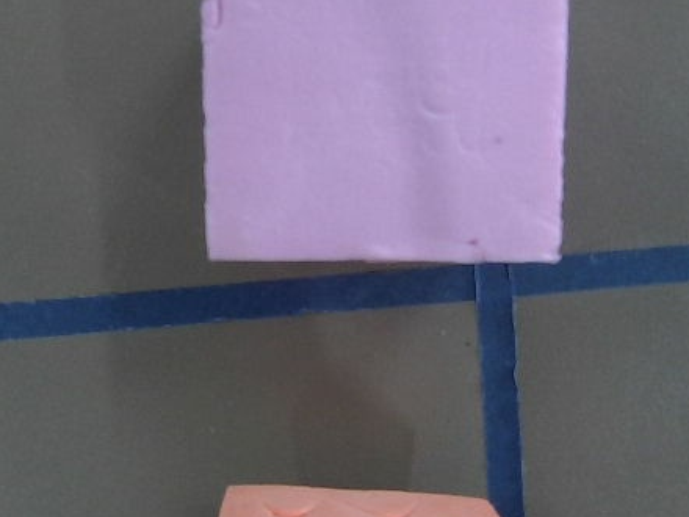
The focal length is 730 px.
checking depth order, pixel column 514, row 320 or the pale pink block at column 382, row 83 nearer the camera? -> pale pink block at column 382, row 83
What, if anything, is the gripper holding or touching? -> No gripper can clearly be seen holding or touching anything.
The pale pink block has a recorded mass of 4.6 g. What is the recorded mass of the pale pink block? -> 4.6 g
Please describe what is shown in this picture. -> The picture shows a pale pink block at the top and part of a salmon-orange object at the bottom, on a grey surface marked with strips of blue tape.
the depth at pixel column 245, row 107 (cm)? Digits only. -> 12.2
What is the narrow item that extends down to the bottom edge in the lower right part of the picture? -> It is a strip of blue tape.
